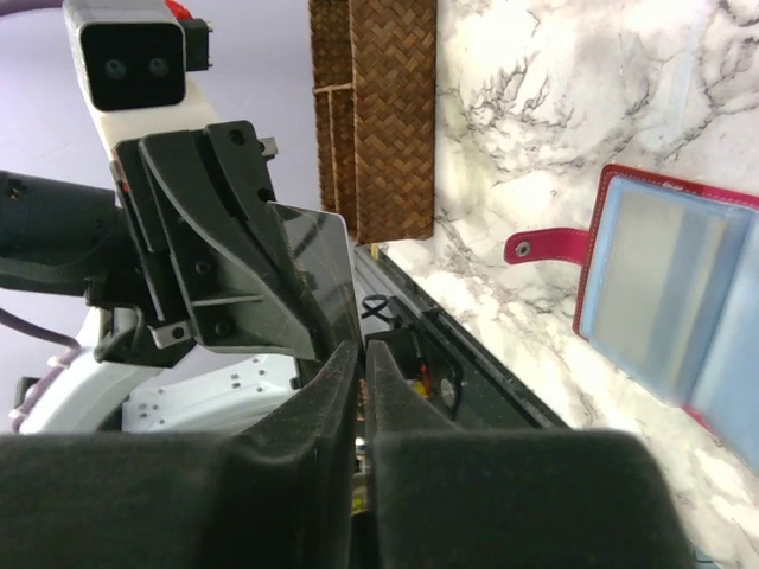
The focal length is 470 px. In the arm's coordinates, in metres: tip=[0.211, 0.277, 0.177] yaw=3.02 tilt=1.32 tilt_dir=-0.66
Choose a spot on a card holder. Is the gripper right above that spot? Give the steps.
Card holder: at (668, 251)
Where the gripper would land: (720, 293)
Error right in the picture ≈ -0.027 m
Error up in the picture ≈ 0.011 m
Picture right, in the arm's axes = (cos(yaw), sin(yaw)) = (cos(3.02), sin(3.02)) = (-0.993, 0.121)
Picture up, in the arm's axes = (-sin(yaw), cos(yaw)) = (-0.121, -0.993)
Move = error right × picture right + error up × picture up = -0.027 × (-0.993, 0.121) + 0.011 × (-0.121, -0.993) = (0.025, -0.014) m
Goal = tip + move = (0.211, 0.277) + (0.025, -0.014) = (0.236, 0.263) m
Length of the move = √(0.025² + (-0.014)²) = 0.029 m
Lined up (within 0.02 m)? 0.029 ≥ 0.02, so no
